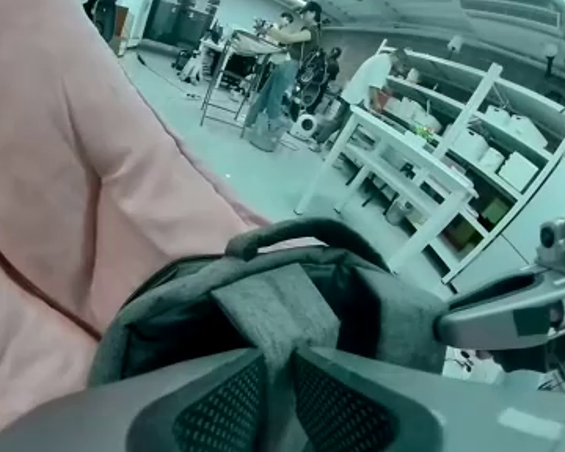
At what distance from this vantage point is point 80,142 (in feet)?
0.505

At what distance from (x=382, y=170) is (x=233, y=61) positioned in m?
4.294

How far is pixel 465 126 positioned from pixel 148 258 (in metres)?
2.871

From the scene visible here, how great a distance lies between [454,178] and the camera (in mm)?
902

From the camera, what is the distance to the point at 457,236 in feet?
7.504

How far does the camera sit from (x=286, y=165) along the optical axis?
236.8 centimetres

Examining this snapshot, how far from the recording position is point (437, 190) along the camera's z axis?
7.231 feet

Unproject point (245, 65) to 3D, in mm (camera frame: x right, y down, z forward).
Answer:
(-713, -3175, 4137)

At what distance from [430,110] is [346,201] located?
200.0 cm

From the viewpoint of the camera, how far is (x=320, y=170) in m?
1.526

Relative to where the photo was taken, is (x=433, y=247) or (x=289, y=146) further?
(x=289, y=146)

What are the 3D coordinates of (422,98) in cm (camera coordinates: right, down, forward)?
(187.3, -172.2, 269.5)

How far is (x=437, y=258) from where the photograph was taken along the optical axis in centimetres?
235.7

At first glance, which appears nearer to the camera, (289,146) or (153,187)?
(153,187)

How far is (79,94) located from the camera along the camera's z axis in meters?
0.144

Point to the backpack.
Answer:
(258, 295)

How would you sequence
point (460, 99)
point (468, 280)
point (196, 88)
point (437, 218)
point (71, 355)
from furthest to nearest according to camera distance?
1. point (196, 88)
2. point (460, 99)
3. point (468, 280)
4. point (437, 218)
5. point (71, 355)

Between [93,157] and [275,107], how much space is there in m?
2.384
